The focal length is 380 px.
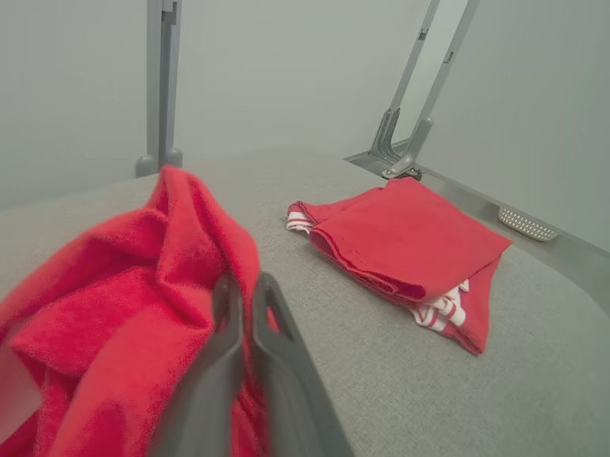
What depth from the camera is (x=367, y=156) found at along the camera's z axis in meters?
1.619

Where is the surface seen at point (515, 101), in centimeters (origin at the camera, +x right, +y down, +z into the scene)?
(57.2, -34.6, 113.2)

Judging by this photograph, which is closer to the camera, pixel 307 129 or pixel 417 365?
pixel 417 365

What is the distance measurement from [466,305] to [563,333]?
12.6 centimetres

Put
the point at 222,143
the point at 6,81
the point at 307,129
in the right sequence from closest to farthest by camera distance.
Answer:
the point at 6,81
the point at 222,143
the point at 307,129

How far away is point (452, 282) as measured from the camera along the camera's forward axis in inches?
13.43

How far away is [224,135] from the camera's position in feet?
2.987

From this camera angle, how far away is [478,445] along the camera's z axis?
0.242 meters

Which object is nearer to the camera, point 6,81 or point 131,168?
point 6,81

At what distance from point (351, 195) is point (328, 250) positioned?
0.167 metres

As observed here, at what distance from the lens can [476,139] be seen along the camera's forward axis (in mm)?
1259

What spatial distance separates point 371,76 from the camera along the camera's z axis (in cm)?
132.1

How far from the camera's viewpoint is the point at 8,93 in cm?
50.2

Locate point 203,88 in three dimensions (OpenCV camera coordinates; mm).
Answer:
(-213, -293, 791)

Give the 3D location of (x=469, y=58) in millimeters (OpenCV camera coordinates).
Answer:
(495, -513, 1245)

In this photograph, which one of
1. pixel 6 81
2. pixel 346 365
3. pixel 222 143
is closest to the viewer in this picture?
pixel 346 365

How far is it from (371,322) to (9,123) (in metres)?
0.590

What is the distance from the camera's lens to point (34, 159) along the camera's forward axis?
57.3 centimetres

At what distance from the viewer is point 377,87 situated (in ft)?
4.550

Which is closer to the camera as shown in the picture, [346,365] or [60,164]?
[346,365]

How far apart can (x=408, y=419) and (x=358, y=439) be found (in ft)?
0.134

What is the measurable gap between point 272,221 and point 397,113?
1297 mm

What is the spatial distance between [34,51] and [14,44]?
28 millimetres
